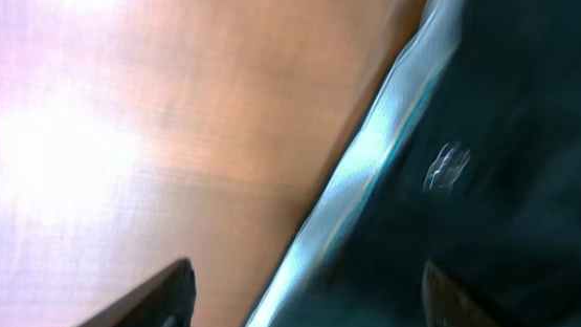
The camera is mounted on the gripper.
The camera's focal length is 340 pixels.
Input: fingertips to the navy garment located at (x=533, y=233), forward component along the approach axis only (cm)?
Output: 9.1 cm
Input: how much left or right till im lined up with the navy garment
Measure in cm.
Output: Right 13.4 cm
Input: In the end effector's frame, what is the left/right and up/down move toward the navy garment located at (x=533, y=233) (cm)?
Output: Right 13.4 cm / down 6.0 cm
